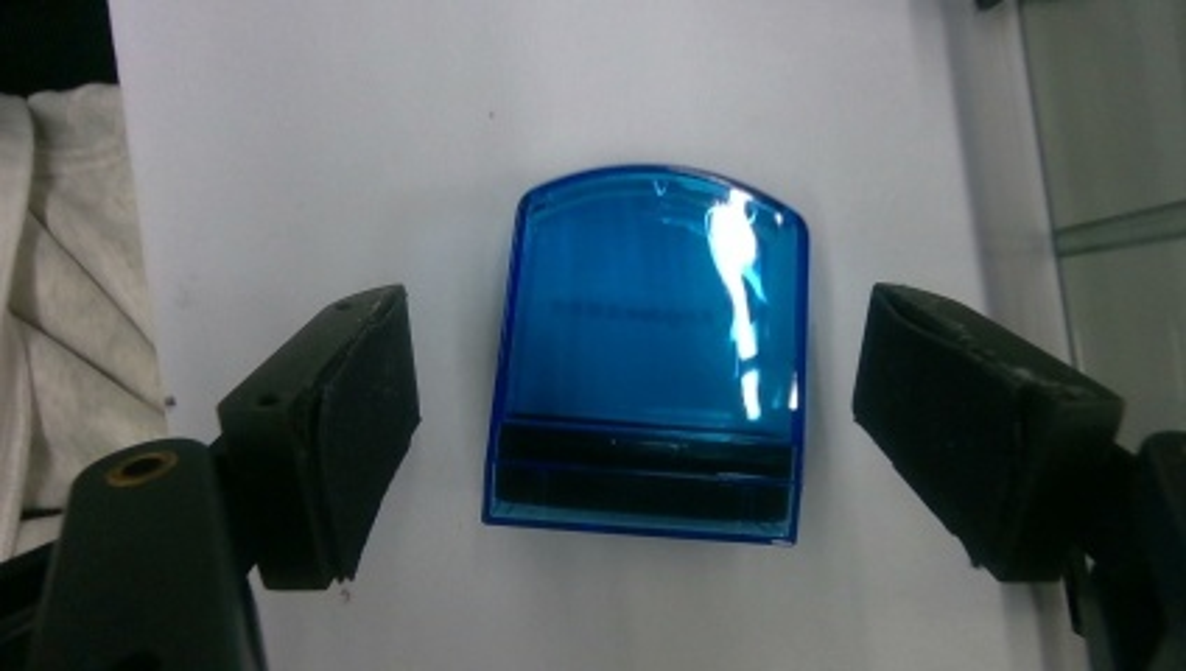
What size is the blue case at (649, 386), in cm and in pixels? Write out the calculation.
True size ~ 5.9 cm
Endpoints: (639, 533), (664, 168)
Size in the image = sqrt((664 - 639)**2 + (533 - 168)**2) = 366 px
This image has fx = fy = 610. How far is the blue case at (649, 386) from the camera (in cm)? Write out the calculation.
Distance from the camera = focal length * true size / size in the image = 610 * 5.9 / 366 = 9.8 cm
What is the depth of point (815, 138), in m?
0.116
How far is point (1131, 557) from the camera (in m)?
0.062
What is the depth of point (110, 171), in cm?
23.1
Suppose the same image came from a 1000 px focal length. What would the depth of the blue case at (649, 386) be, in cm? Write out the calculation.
Distance from the camera = focal length * true size / size in the image = 1000 * 5.9 / 366 = 16.1 cm
